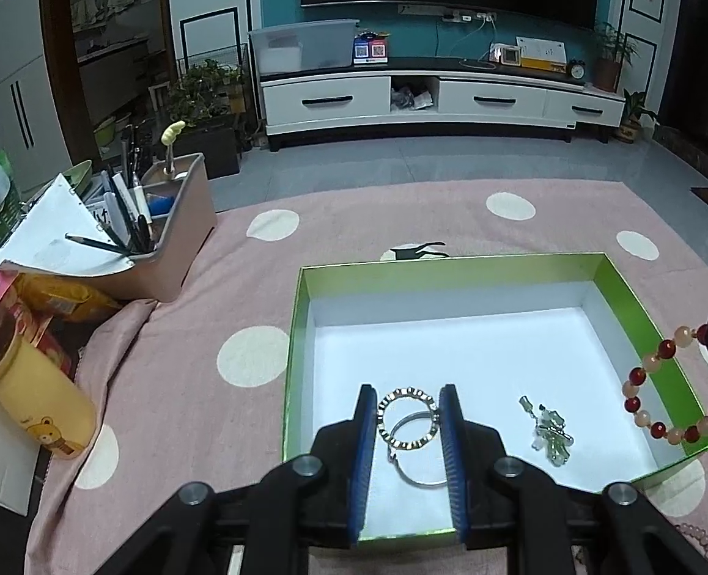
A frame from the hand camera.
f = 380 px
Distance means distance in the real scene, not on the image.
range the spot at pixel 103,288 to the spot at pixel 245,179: 1.3 meters.
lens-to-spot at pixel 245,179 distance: 1.6 meters.
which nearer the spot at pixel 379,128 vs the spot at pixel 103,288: The spot at pixel 103,288.
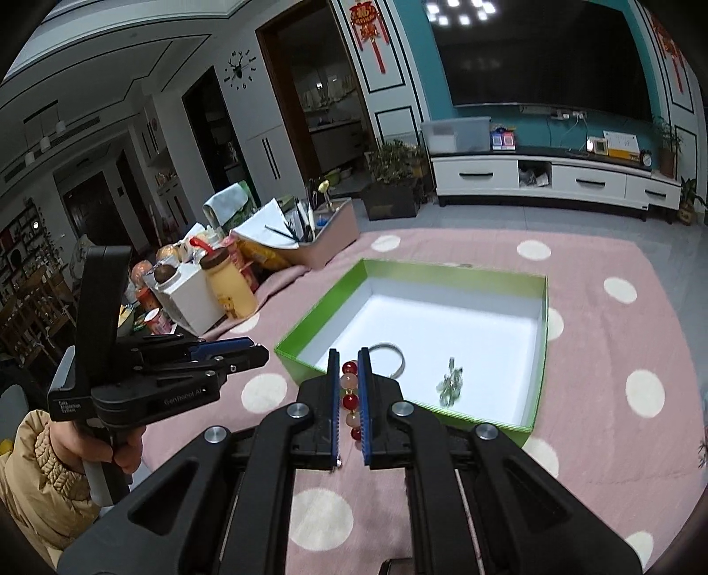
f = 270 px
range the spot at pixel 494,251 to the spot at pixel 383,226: 1.4 meters.
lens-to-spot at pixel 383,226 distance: 1.8 meters.
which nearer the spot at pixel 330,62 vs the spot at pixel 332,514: The spot at pixel 332,514.
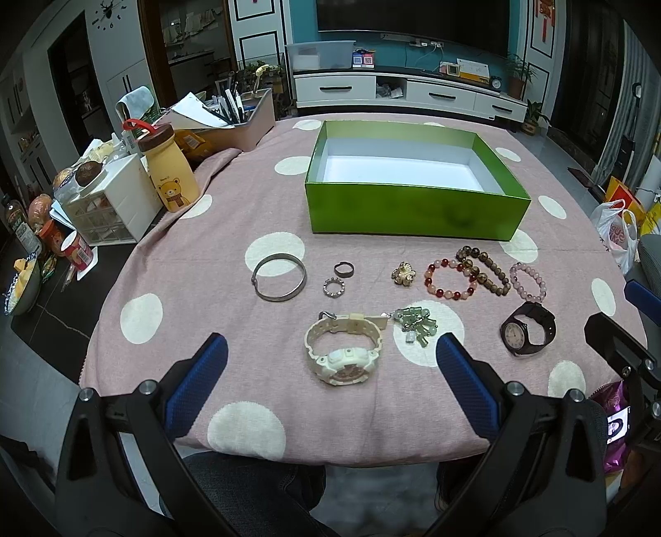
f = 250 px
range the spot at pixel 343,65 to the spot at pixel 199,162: 1.6 meters.
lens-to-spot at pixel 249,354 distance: 0.2 meters.
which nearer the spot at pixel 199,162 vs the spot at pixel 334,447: The spot at pixel 334,447.
